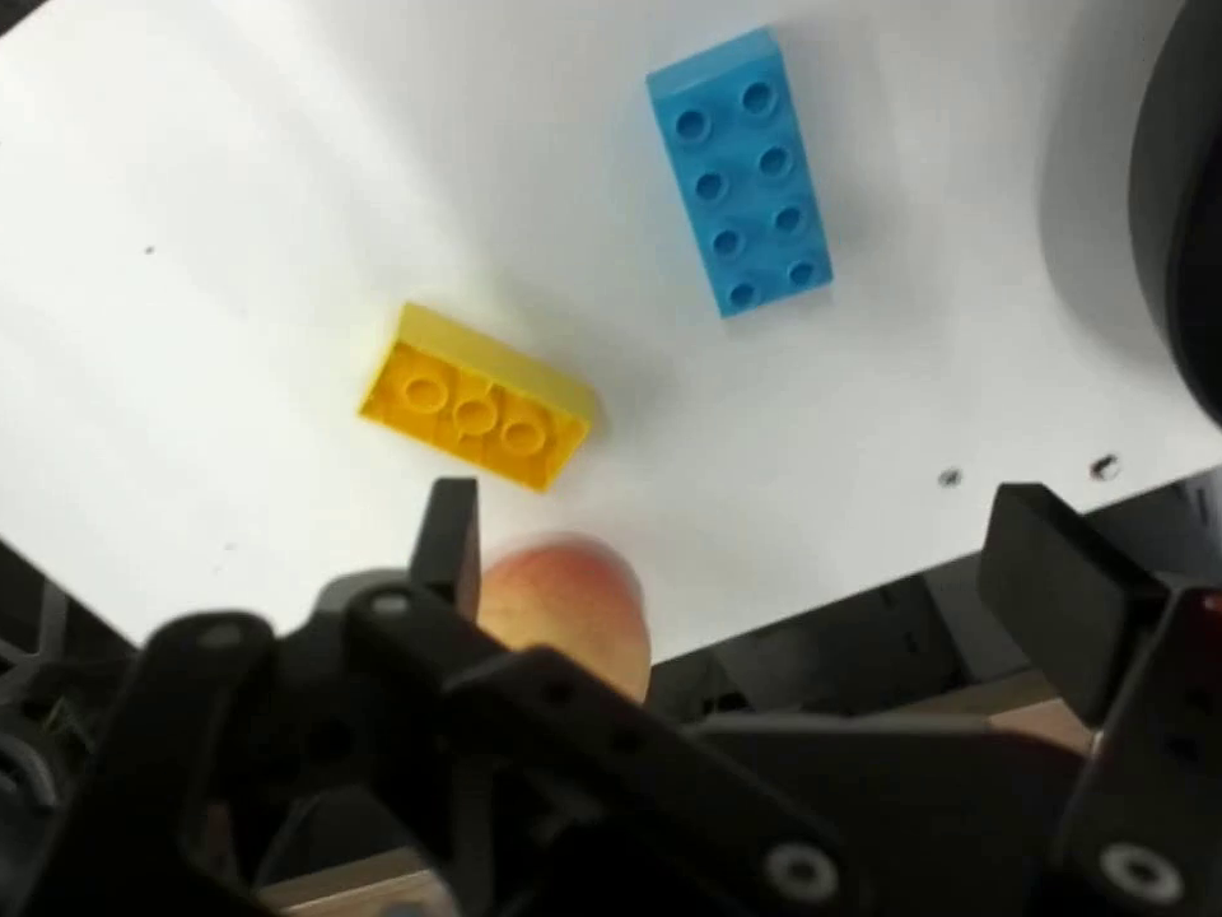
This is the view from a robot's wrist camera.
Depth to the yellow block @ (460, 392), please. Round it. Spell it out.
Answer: eleven inches
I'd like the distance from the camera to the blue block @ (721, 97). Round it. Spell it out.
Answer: nine inches
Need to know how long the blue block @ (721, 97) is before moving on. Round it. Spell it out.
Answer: three inches
